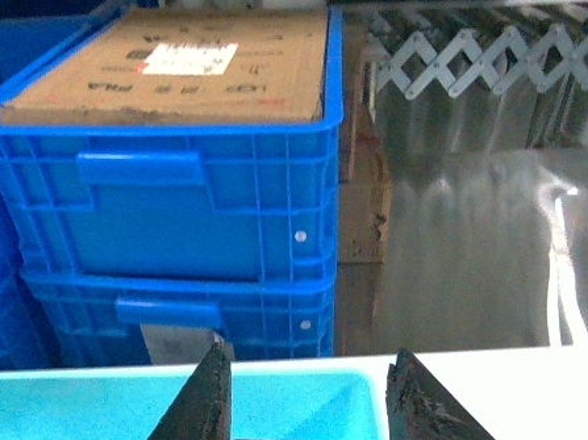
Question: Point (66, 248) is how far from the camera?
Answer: It's about 19.0 inches away.

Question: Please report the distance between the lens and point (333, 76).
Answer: The camera is 20.3 inches from point (333, 76).

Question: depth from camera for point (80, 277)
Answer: Approximately 19.7 inches.

